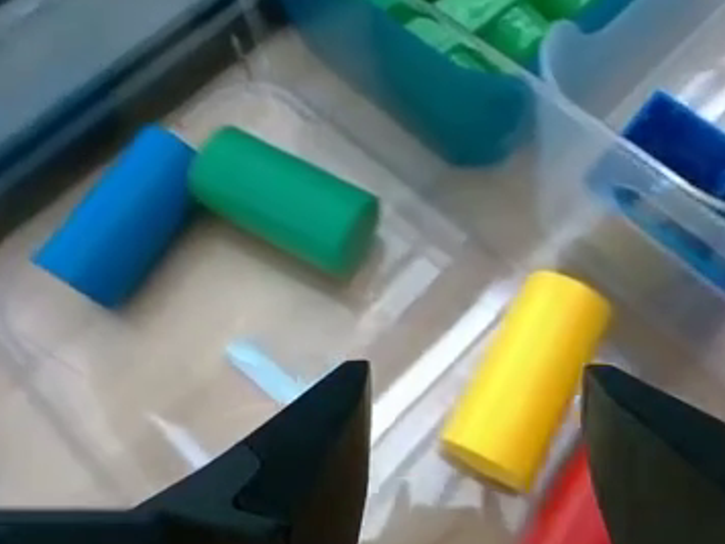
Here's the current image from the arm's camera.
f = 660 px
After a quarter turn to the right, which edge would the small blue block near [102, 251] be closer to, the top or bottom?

top

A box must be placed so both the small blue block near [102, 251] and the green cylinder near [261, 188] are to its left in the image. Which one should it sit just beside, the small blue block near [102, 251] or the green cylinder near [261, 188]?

the green cylinder

